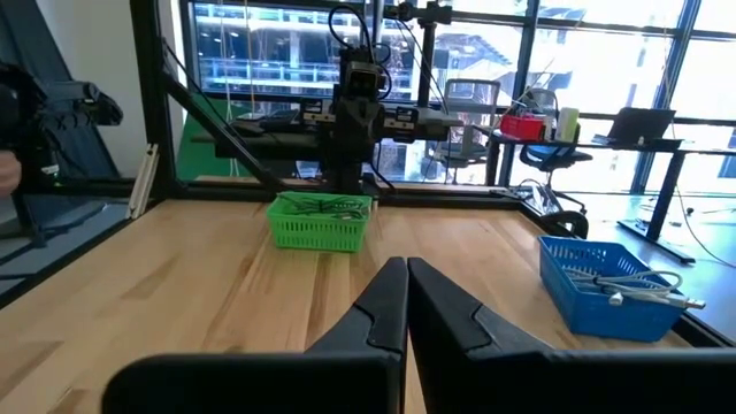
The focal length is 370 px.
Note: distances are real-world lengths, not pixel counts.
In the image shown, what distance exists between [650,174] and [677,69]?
3.327 ft

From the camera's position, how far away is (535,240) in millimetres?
640

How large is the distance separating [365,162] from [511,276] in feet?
1.187

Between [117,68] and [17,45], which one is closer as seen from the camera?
[17,45]

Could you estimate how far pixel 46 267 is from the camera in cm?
46.2

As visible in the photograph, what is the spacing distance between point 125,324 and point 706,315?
2569mm

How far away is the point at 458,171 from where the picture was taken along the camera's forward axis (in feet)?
10.272

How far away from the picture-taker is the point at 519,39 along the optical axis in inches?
137.32

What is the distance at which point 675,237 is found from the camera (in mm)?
2983

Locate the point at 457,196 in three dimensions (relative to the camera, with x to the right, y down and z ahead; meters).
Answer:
(0.181, -0.026, 0.830)

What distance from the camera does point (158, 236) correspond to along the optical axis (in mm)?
571

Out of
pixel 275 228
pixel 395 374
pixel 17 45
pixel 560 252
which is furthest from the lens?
pixel 17 45

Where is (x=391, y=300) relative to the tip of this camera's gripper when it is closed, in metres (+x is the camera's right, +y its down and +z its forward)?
(-0.007, 0.000, -0.033)

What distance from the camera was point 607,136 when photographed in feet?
8.237

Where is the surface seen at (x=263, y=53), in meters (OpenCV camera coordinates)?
(-1.011, -1.396, 3.362)

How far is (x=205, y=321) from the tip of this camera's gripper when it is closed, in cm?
34.8

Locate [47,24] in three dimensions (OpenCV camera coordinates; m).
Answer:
(-2.172, -1.211, 2.451)

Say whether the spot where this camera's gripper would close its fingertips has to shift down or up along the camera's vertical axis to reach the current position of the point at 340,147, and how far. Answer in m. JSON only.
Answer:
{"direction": "up", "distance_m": 0.134}

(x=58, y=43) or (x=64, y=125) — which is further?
(x=58, y=43)

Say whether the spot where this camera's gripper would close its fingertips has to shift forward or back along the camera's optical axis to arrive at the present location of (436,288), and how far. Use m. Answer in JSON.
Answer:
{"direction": "back", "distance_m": 0.027}

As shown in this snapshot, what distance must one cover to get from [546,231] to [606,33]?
3.808m

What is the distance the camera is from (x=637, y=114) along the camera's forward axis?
8.093 ft

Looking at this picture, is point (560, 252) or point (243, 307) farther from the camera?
point (560, 252)

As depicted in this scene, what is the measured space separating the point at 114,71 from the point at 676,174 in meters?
4.246

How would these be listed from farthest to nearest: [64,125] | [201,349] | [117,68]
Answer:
[117,68] → [64,125] → [201,349]

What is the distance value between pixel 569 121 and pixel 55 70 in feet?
11.078

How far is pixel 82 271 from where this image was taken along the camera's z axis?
461 millimetres
